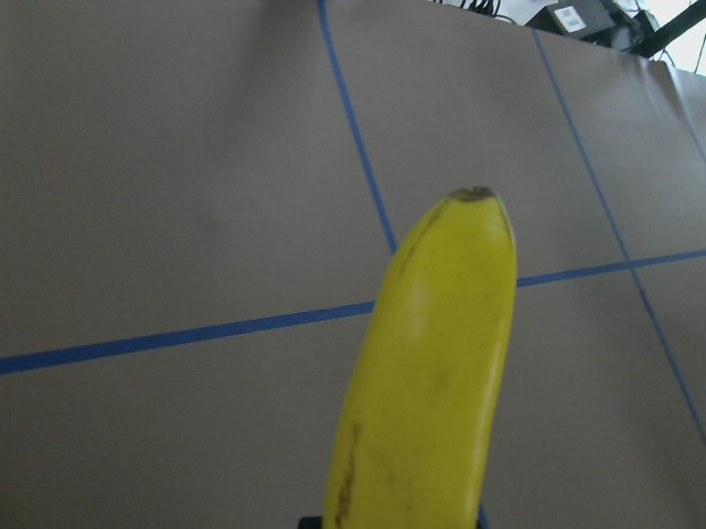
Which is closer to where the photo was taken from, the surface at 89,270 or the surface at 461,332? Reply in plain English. Between the surface at 89,270 and the surface at 461,332, the one more in the foreground is the surface at 461,332.
